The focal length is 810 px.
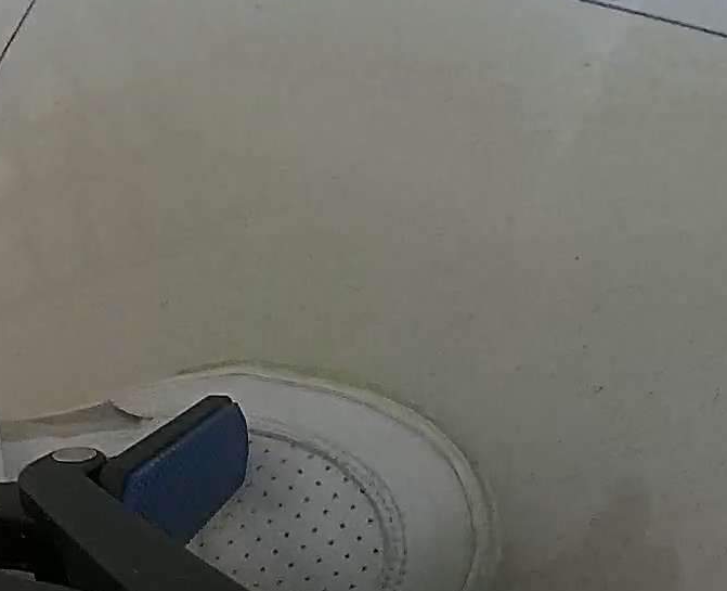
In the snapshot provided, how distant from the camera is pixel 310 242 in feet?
0.72

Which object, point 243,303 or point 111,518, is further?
point 243,303

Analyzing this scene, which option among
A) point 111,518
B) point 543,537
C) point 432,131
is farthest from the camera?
point 432,131

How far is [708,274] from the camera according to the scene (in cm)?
21.0

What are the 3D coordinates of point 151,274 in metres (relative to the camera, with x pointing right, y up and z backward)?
(-0.059, 0.005, -0.219)

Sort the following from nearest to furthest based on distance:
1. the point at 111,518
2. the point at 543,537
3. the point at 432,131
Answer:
1. the point at 111,518
2. the point at 543,537
3. the point at 432,131

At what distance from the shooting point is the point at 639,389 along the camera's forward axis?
0.20 metres

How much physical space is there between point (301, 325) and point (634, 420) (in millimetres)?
89

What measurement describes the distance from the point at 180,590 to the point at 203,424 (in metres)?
0.06

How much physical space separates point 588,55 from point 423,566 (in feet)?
0.52

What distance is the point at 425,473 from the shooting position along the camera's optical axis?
18.9cm

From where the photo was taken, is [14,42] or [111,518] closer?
[111,518]

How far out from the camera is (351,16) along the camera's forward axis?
243mm

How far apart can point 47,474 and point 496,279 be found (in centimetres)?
14.5

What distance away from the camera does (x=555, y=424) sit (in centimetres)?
20.0

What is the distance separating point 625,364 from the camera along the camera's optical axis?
0.668 feet

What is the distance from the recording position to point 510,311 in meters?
0.21

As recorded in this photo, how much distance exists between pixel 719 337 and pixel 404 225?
0.09 meters

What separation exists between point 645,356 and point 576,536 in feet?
0.17

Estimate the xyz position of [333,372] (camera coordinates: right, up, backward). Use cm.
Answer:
(-0.8, -2.0, -20.8)

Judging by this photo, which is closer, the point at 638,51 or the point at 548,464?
the point at 548,464

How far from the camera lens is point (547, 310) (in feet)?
0.69

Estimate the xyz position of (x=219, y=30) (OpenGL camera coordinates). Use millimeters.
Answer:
(-47, 82, -245)
